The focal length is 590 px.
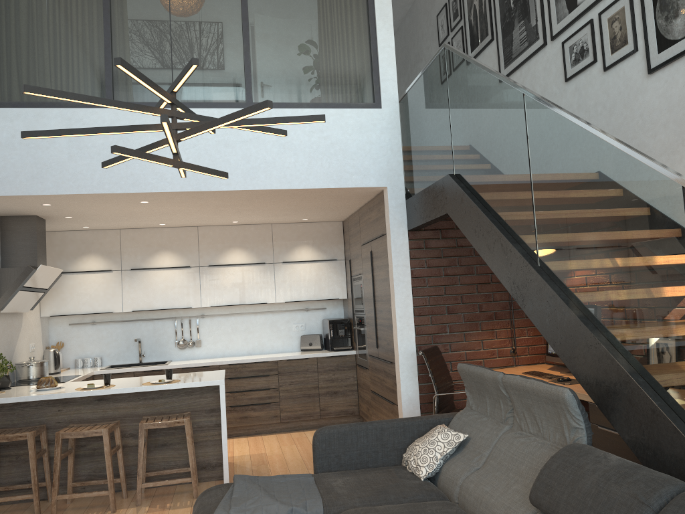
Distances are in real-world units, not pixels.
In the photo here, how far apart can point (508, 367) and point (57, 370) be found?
4.55 metres

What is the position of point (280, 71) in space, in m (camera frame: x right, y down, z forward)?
(-0.54, -1.61, 5.16)

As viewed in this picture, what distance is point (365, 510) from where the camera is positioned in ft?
9.28

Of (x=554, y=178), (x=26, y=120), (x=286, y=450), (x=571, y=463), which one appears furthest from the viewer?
(x=286, y=450)

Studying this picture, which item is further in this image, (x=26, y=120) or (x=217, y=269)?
(x=217, y=269)

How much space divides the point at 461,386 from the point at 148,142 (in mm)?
3359

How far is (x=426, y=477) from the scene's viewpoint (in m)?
3.31

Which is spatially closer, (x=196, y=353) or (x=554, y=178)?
(x=554, y=178)

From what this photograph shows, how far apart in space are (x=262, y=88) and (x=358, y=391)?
3.53 m

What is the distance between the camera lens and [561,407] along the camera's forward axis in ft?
8.62

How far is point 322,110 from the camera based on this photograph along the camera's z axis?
16.9 ft

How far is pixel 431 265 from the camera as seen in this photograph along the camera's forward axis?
522cm

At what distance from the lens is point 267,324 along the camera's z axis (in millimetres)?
7279

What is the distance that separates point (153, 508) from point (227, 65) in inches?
141

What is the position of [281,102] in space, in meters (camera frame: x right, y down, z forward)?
(-0.52, -1.33, 5.11)

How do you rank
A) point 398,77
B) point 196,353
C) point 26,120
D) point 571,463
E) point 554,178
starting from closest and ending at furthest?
point 571,463, point 554,178, point 26,120, point 196,353, point 398,77

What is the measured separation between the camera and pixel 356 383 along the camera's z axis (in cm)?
683

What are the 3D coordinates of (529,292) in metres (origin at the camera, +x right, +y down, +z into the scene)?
(0.99, 0.19, 3.14)

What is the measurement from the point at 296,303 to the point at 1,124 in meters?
3.79

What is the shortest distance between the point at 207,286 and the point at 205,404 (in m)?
2.14

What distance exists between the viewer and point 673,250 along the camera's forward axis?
2.17m

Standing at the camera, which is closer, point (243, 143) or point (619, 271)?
point (619, 271)

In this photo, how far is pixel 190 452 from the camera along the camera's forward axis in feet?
14.9
